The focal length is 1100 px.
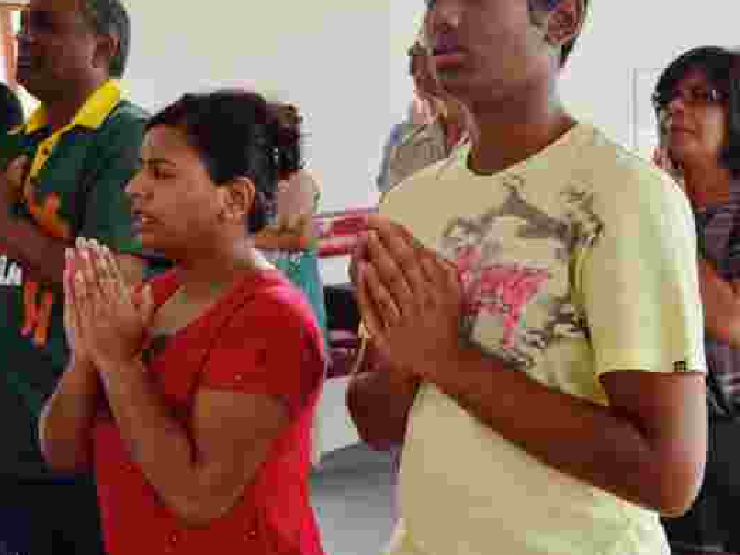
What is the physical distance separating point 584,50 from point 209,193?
198 inches

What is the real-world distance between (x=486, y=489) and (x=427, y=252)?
242mm

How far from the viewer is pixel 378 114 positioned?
5222mm

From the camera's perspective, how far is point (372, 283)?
1.07 meters

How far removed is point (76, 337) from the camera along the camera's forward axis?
4.97 ft

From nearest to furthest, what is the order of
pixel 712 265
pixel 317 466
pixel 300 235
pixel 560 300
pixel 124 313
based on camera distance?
pixel 560 300, pixel 124 313, pixel 712 265, pixel 300 235, pixel 317 466

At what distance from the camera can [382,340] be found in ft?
3.54

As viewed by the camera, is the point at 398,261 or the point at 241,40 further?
the point at 241,40

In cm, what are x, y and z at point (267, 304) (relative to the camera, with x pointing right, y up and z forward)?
(-14, -4, 152)

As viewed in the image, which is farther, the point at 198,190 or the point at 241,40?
the point at 241,40

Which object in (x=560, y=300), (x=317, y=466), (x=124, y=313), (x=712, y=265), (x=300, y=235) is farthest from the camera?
(x=317, y=466)

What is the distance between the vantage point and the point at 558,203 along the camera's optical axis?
1056 mm

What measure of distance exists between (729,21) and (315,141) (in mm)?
3716

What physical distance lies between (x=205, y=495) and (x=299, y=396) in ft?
0.59

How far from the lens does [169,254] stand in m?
1.62

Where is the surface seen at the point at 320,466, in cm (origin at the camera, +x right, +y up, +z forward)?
(-21, -82, 477)

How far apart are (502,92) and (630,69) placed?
5773mm

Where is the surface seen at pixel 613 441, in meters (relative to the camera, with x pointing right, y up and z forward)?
(0.23, -0.15, 1.00)

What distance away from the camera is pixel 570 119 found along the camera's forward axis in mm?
1134

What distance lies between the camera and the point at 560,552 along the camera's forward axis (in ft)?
3.43

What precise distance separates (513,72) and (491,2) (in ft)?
0.23

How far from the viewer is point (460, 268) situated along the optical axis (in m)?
1.11
